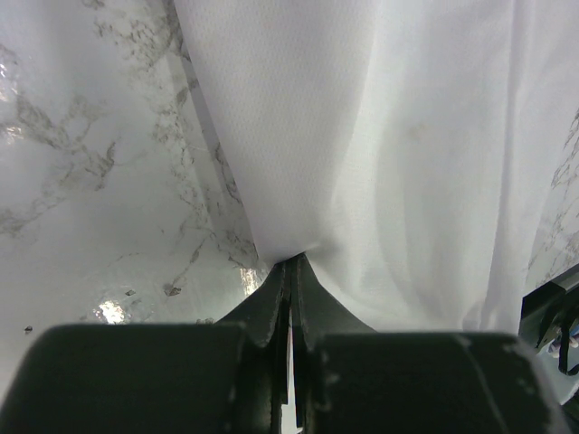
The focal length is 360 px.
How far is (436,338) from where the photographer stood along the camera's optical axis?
0.035m

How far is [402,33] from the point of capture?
125mm

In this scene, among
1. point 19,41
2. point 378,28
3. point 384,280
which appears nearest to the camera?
point 19,41

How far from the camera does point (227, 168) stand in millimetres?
118

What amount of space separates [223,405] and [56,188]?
0.090 metres

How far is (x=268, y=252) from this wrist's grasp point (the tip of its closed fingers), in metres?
0.016

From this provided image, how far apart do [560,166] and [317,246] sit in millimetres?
197

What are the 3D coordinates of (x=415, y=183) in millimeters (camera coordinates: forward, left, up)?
(169, -58, 17)

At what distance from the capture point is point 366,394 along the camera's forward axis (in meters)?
0.031

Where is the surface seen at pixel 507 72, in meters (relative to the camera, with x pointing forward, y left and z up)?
(0.161, -0.098, 0.067)

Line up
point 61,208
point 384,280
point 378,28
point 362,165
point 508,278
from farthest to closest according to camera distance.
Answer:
point 508,278
point 384,280
point 362,165
point 378,28
point 61,208

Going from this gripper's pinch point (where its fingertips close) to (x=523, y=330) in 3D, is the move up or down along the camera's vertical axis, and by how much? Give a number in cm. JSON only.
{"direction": "down", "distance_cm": 9.9}

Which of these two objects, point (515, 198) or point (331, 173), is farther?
point (515, 198)

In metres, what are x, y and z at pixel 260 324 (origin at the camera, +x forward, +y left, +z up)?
(0.080, 0.008, -0.024)

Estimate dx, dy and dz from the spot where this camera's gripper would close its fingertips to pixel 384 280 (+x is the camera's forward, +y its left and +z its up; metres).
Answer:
(0.044, -0.051, -0.015)

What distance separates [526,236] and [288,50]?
0.730 ft

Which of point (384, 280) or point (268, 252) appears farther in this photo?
point (384, 280)

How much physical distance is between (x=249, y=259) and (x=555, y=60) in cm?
17.9

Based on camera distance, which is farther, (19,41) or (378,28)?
(378,28)

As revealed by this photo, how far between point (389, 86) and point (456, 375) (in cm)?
12.2

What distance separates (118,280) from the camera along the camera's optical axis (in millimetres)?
118

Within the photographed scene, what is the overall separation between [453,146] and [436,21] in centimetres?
6.0

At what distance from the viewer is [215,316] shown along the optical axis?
5.84 inches

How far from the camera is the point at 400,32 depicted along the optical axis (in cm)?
12.4

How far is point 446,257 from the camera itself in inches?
8.27

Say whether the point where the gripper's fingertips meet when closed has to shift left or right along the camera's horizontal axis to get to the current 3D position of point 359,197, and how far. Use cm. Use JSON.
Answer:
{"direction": "right", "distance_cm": 2.9}

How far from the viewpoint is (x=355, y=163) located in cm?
14.1
